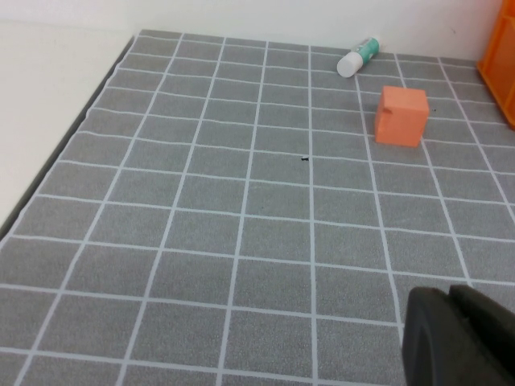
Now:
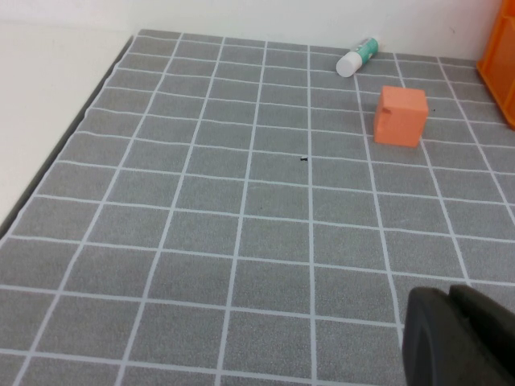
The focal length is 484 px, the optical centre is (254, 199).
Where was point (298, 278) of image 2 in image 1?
[299, 278]
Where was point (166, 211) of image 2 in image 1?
[168, 211]
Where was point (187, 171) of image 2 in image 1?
[189, 171]
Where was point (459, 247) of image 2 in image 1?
[460, 246]
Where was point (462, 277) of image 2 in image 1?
[463, 276]
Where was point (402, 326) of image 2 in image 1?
[403, 325]
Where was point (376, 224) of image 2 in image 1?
[377, 224]
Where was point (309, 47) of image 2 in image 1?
[310, 47]
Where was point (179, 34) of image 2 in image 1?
[180, 35]
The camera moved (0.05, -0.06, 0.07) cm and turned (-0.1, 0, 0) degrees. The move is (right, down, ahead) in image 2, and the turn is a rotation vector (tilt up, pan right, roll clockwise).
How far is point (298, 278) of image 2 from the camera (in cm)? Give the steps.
Match in image 1: (299, 278)
Lens distortion: small
Corrected for the turn = (299, 278) rotated by (0.1, 0, 0) degrees = (299, 277)
Parallax in x = 299 − 298 = 1 px, too small to triangulate
Depth ≈ 31.2 cm
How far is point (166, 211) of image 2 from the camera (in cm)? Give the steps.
Match in image 1: (168, 211)
Lens distortion: small
Corrected for the turn = (168, 211) rotated by (0.1, 0, 0) degrees = (168, 210)
Parallax in x = 168 − 166 = 2 px, too small to triangulate
Depth ≈ 35.4 cm
